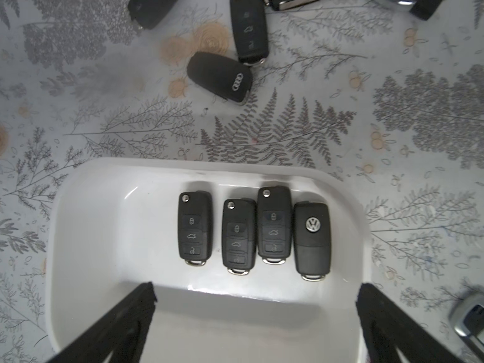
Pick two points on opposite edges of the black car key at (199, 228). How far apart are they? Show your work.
Physical size ≈ 3.4 cm
Edge pixels: (178, 228), (212, 228)
Size in the image = 212 − 178 = 34 px
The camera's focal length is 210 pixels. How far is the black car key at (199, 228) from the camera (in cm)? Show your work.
Distance from the camera = focal length × physical size / size in the image = 210 × 3.4 / 34 = 21.0 cm
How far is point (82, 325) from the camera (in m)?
0.185
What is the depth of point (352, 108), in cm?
20.8
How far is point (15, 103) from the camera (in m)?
0.250
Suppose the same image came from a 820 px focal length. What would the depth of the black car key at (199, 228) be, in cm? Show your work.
Distance from the camera = focal length × physical size / size in the image = 820 × 3.4 / 34 = 82.0 cm
